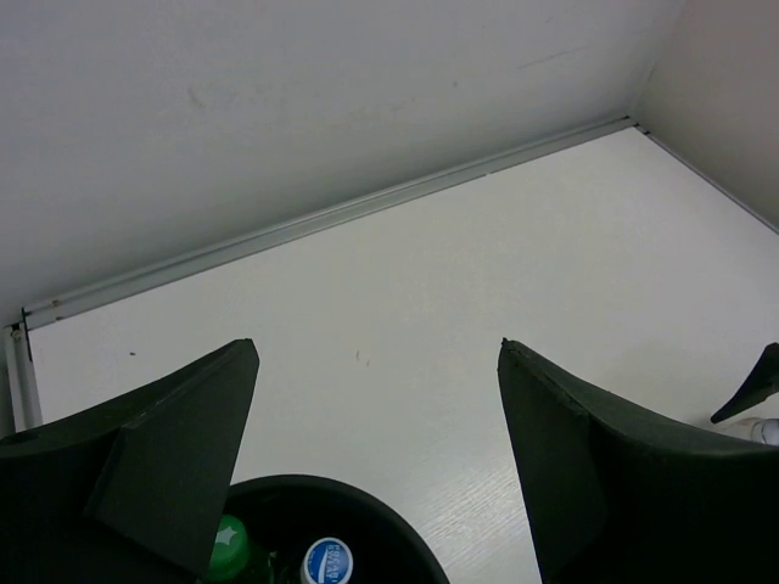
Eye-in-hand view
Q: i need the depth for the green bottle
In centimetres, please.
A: Around 26.4 cm
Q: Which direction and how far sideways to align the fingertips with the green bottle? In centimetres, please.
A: Left 8.0 cm
